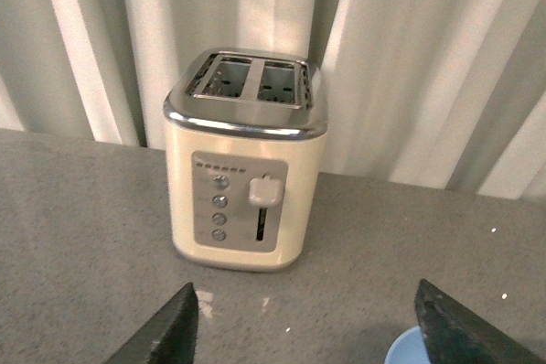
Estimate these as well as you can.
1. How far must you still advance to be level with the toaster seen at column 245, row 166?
240 mm
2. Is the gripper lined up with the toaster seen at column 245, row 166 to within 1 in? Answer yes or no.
no
